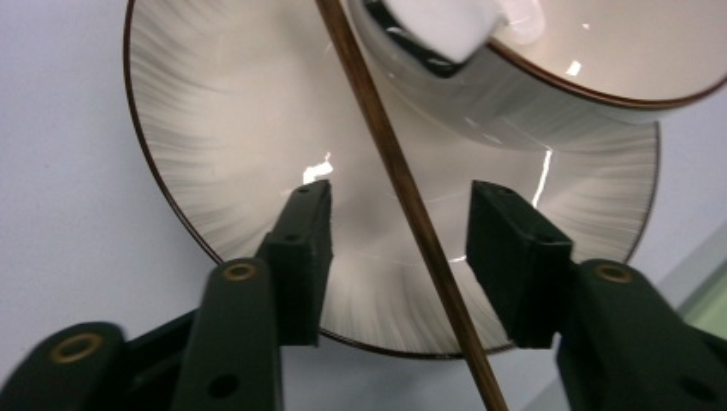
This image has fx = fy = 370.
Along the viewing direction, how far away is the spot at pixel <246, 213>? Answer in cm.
Approximately 11.3 centimetres
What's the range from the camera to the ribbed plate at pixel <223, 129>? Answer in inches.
Approximately 4.8 inches
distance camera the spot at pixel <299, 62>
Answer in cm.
Approximately 13.8 centimetres
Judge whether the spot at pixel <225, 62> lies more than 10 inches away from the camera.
No
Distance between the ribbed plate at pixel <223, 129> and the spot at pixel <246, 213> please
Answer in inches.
Approximately 1.2 inches
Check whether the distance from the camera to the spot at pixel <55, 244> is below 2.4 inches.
No
